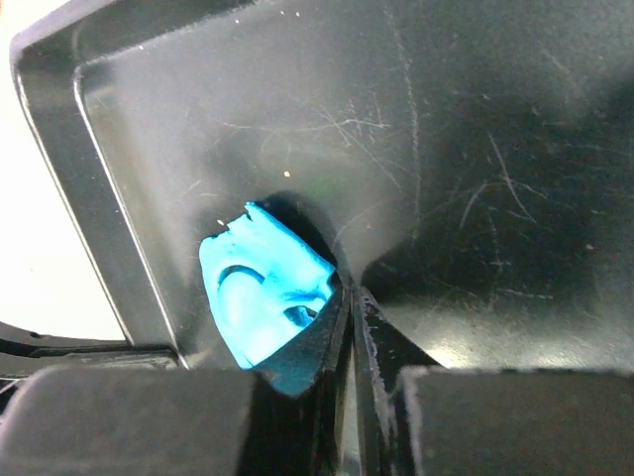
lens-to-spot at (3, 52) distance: 0.291 m
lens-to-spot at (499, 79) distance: 0.091 m
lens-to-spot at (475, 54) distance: 0.093 m
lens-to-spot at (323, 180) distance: 0.141 m
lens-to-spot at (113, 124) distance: 0.228 m
